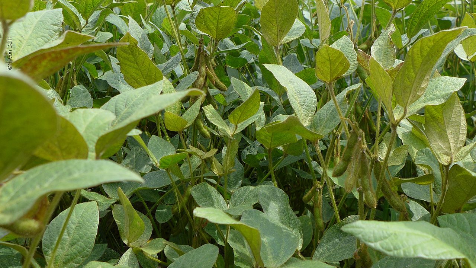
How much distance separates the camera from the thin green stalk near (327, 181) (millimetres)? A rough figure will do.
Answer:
632
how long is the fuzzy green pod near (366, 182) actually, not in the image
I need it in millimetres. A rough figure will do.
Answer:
46
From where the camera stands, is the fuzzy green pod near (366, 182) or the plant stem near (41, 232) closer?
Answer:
plant stem
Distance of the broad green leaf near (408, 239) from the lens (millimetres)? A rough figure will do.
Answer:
435
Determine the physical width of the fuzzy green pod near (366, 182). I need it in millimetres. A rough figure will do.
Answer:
10
